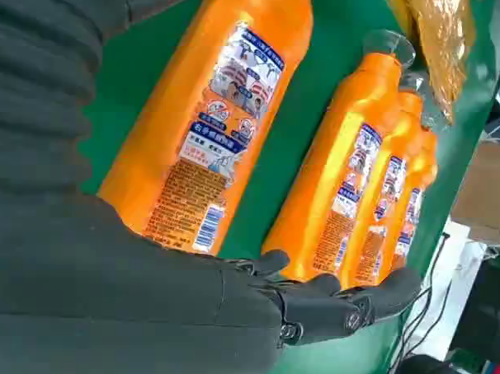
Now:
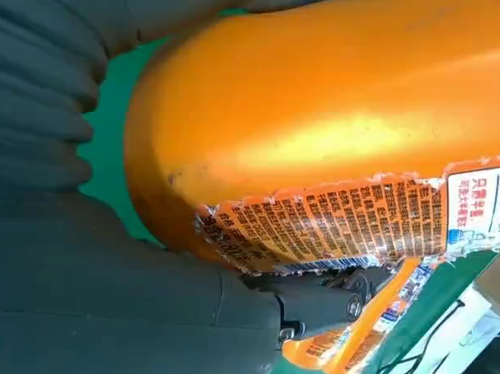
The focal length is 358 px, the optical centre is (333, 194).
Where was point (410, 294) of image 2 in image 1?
[413, 216]
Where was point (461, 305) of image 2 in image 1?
[447, 236]
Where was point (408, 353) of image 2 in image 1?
[420, 289]
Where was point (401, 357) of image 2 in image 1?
[416, 293]
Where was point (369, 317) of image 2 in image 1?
[390, 242]
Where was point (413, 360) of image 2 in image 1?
[426, 294]
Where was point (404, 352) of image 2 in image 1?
[417, 289]
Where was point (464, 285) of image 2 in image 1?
[444, 217]
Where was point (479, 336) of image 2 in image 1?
[468, 267]
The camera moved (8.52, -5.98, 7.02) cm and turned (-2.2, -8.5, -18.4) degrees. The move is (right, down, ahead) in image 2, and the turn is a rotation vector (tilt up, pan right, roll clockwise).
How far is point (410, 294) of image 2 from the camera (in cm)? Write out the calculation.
Match in image 1: (413, 216)
Lens distortion: small
Corrected for the turn = (413, 216) rotated by (2.2, 8.5, 18.4) degrees = (460, 237)
Shift in y = 237 − 294 = -57 px
Pixels from centre = 237 − 194 = 43 px
Depth = (focal length × move down − pixels from centre × move ahead) ÷ shift = (358 × (-5.98) − 43 × 7.02) ÷ (-57) = (-2140.84 − 301.86) ÷ (-57) = -2442.7 ÷ (-57) = 42.9 cm
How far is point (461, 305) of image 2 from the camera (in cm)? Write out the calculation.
Match in image 1: (447, 236)
Lens distortion: small
Corrected for the turn = (447, 236) rotated by (2.2, 8.5, 18.4) degrees = (489, 269)
Shift in y = 269 − 305 = -36 px
Pixels from centre = 269 − 194 = 75 px
Depth = (focal length × move down − pixels from centre × move ahead) ÷ shift = (358 × (-5.98) − 75 × 7.02) ÷ (-36) = (-2140.84 − 526.5) ÷ (-36) = -2667.34 ÷ (-36) = 74.1 cm
